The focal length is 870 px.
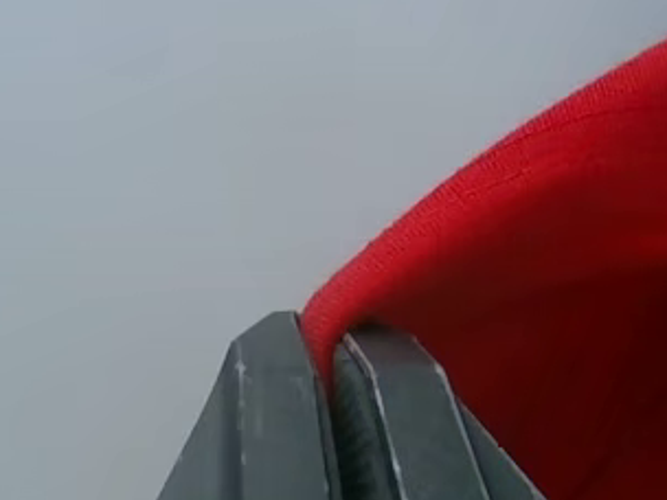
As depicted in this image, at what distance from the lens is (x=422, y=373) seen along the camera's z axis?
0.258 ft

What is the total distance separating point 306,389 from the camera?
76mm

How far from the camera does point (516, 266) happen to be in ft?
0.311

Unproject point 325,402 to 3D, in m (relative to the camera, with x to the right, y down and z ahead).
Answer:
(-0.001, 0.014, 0.078)

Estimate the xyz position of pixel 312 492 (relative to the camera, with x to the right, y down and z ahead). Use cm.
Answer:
(-0.2, 1.9, 6.6)

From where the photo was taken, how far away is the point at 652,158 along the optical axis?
0.103 m

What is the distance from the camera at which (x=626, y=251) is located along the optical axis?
0.336ft

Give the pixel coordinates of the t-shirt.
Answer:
(657,402)

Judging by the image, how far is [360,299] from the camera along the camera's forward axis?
3.37 inches

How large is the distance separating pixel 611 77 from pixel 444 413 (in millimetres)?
52

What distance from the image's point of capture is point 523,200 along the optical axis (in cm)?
9.3

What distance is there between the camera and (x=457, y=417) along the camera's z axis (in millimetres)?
74
